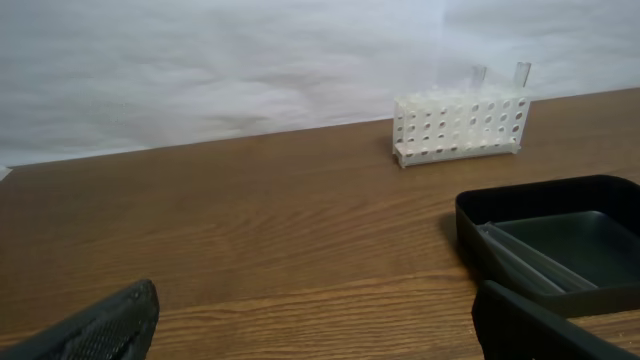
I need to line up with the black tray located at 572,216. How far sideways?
27.5 cm right.
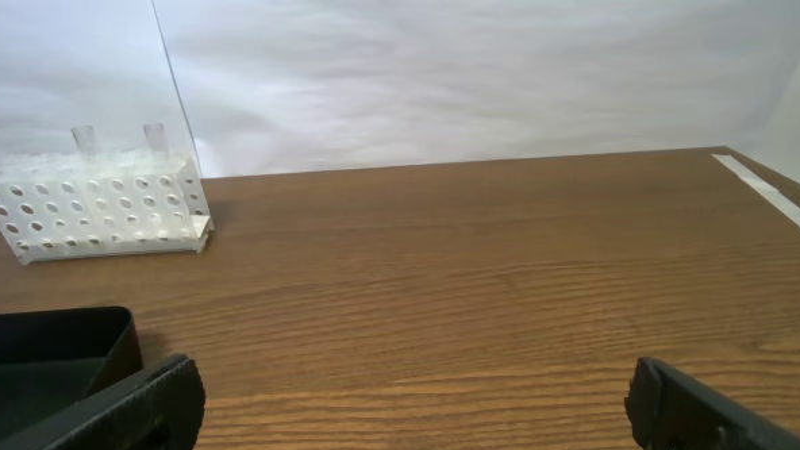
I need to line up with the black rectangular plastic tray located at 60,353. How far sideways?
27.5 cm left.
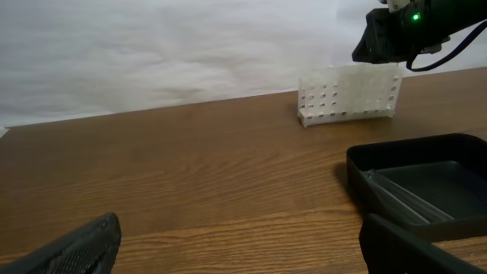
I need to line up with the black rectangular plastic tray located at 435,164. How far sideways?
27.5 cm right.
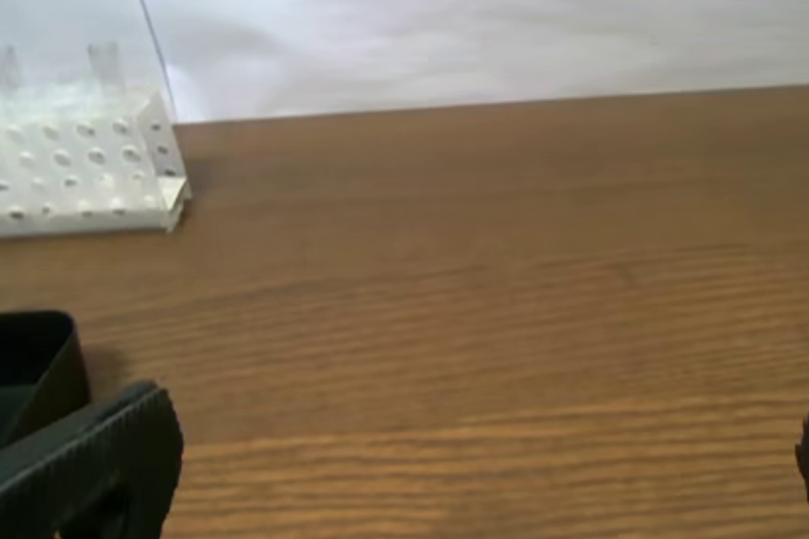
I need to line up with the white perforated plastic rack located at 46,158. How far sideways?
31.2 cm left.
